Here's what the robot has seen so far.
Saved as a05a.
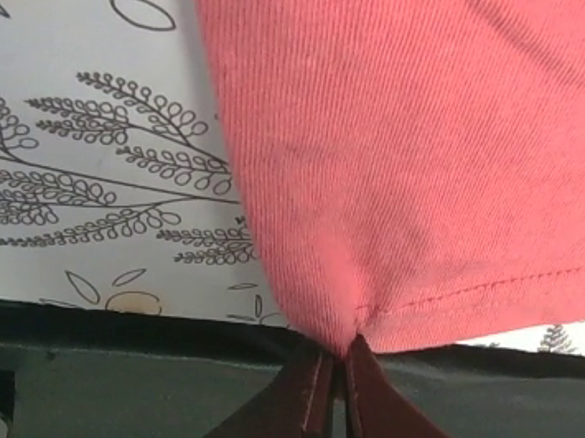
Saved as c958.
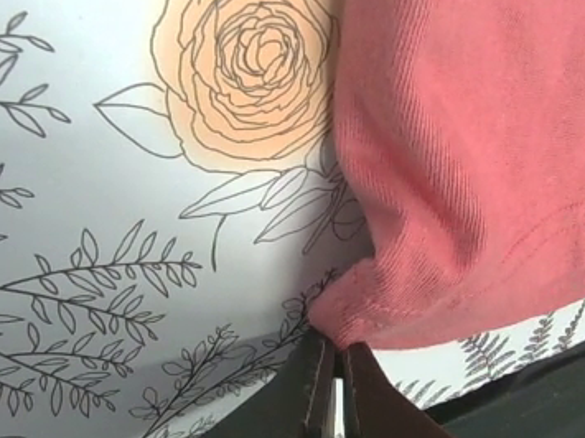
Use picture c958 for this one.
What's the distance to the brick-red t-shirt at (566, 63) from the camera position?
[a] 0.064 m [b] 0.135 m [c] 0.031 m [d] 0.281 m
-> b
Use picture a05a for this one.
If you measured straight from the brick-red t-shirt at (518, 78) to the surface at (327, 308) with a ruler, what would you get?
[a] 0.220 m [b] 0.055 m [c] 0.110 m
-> b
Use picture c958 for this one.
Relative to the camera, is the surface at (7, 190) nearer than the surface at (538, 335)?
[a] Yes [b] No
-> a
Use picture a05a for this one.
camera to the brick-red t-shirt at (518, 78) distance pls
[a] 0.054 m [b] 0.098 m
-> b
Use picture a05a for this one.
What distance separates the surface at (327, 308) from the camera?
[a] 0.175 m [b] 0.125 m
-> b
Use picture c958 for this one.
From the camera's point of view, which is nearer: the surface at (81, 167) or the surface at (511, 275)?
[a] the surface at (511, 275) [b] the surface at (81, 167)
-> b
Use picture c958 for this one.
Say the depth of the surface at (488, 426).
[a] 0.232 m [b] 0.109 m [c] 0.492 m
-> a
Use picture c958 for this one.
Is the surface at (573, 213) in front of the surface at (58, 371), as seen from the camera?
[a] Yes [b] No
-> b
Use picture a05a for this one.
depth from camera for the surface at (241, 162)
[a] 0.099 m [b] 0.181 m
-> a
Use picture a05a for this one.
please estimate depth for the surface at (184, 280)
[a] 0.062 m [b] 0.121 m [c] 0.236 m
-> b
